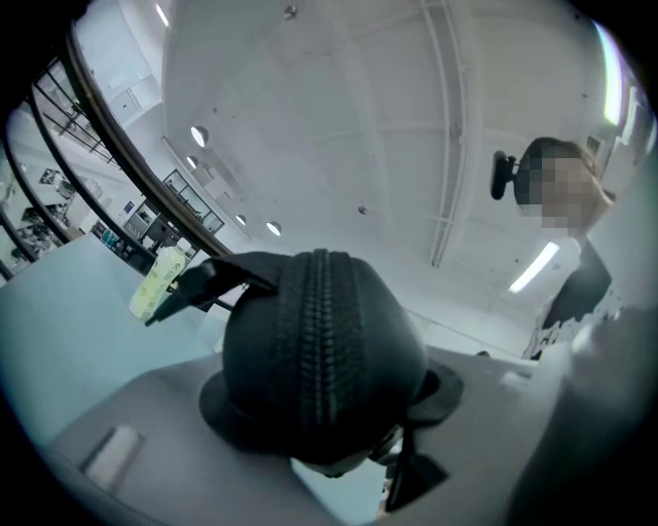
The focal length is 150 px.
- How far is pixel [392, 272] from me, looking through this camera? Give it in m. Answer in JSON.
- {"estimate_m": 3.62}
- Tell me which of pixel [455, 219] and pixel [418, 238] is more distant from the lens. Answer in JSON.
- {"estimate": "pixel [418, 238]"}
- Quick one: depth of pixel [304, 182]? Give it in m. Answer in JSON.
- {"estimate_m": 3.91}
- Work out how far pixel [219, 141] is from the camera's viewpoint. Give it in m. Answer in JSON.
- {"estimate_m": 3.65}
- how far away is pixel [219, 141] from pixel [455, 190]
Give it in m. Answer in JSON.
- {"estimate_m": 6.56}
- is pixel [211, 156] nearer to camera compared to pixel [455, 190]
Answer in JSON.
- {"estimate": false}
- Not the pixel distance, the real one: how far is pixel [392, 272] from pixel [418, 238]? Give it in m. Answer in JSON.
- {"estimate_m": 1.02}
